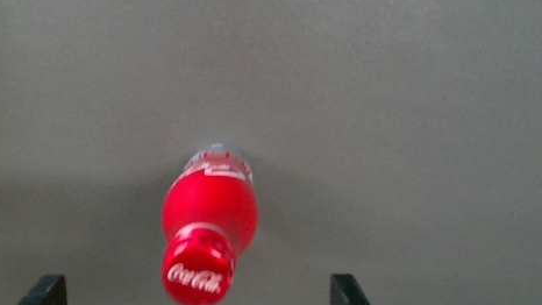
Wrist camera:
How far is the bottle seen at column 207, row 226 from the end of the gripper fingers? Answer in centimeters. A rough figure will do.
approx 4 centimetres
